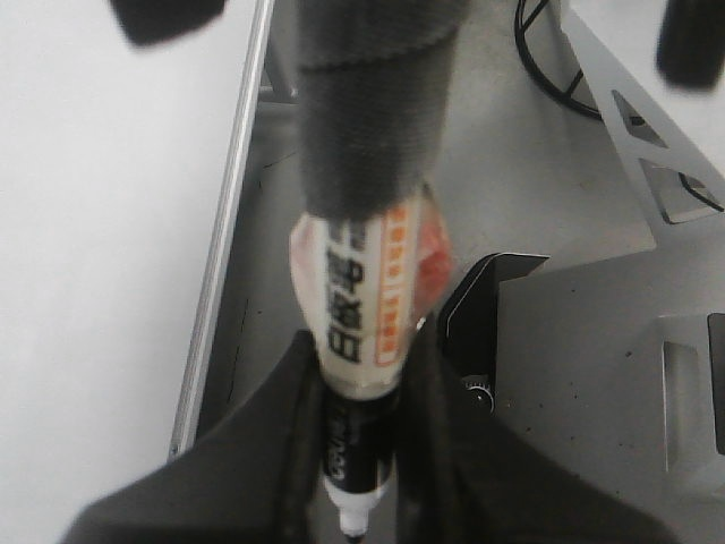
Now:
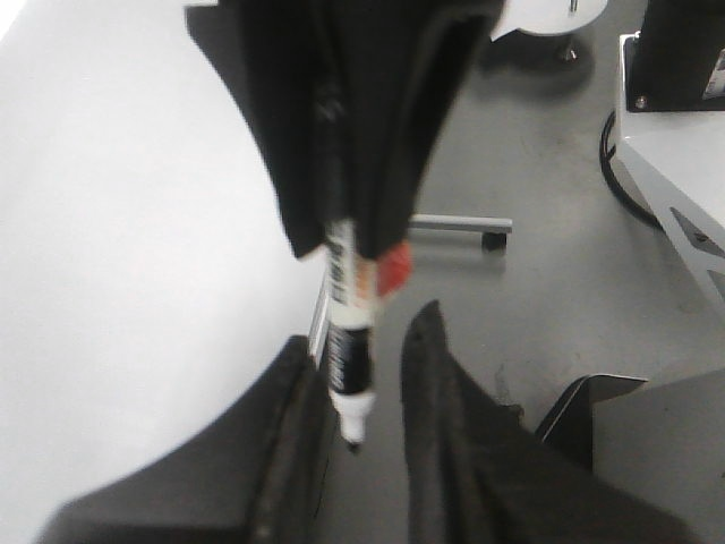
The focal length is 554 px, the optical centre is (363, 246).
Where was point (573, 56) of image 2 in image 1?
out of view
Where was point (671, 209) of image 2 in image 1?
[612, 91]
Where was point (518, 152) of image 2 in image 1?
hidden
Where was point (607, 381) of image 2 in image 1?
[513, 259]
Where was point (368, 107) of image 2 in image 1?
moved
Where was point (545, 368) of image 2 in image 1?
[453, 249]
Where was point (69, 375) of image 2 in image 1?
out of view
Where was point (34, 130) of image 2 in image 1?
out of view
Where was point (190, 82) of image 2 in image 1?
out of view
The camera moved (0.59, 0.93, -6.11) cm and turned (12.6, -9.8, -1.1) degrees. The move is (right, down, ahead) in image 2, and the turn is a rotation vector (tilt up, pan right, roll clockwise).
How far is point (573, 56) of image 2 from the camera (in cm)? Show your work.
In image 1: out of view, so can't triangulate
Depth by eye ≈ 157.4 cm
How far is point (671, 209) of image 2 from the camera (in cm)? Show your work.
In image 1: (612, 91)
Lens distortion: small
With the camera's turn undone = (612, 91) rotated by (-12.6, 9.8, 1.1) degrees = (727, 214)
Parallax in x = 727 - 671 = 56 px
Pixels from centre = 727 - 363 = 364 px
Depth = (focal length * move right - pixels from centre * move ahead) / parallax = (554 * 0.59 - 364 * (-6.11)) / 56 = (326.86 - (-2224.04)) / 56 = 2550.9 / 56 = 45.6 cm
